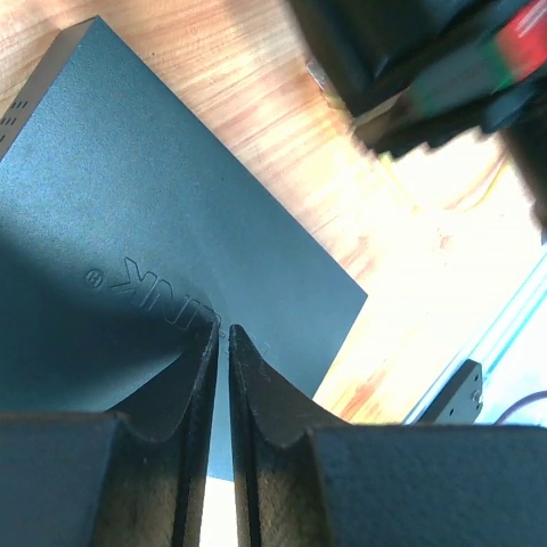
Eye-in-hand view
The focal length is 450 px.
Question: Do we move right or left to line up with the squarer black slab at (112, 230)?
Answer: Left.

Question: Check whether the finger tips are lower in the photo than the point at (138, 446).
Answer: No.

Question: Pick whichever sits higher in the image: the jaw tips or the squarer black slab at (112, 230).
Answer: The squarer black slab at (112, 230).

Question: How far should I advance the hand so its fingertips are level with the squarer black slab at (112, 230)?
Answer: 0.8 cm.

